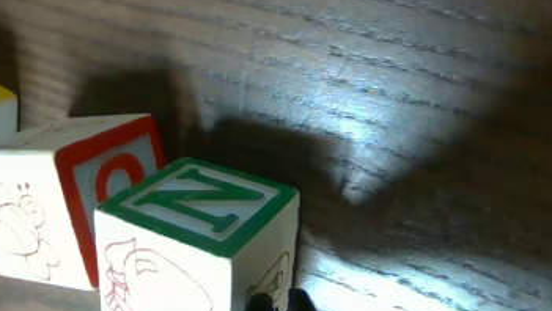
Of the surface at x=51, y=214 and the surface at x=36, y=11, nearest the camera position is the surface at x=51, y=214.
The distance from the camera to the surface at x=95, y=41 is 11.5 cm.
From the viewpoint of this photo, the surface at x=219, y=57 is 10.2 cm away.
The distance of the surface at x=95, y=41 from the surface at x=51, y=214 is about 4.1 cm.
